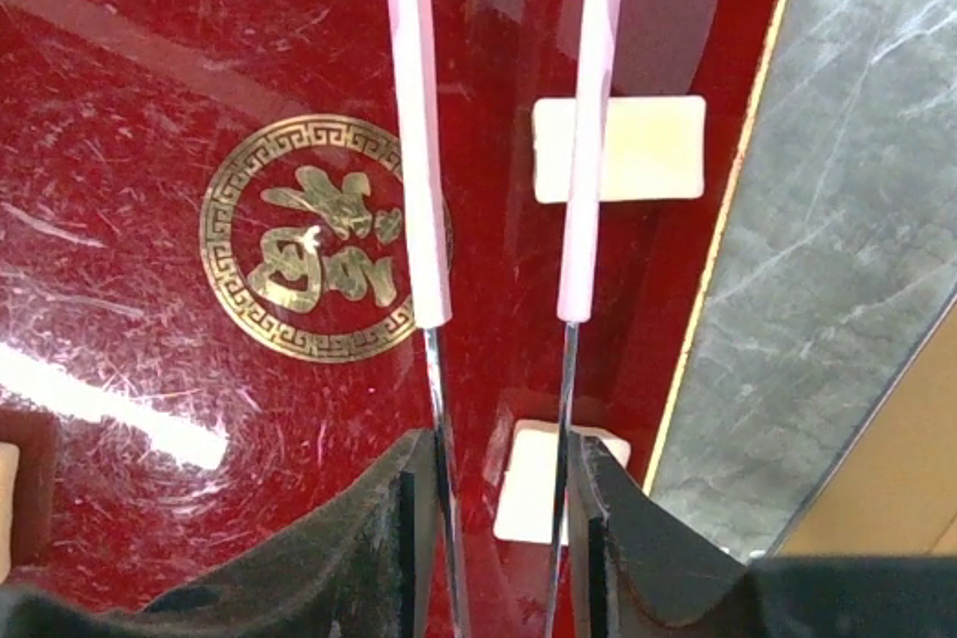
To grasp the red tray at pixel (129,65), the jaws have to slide left.
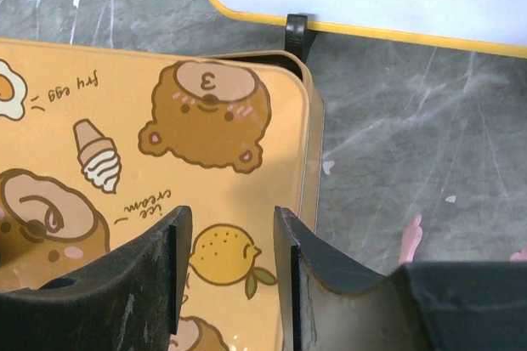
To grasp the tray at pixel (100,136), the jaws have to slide left.
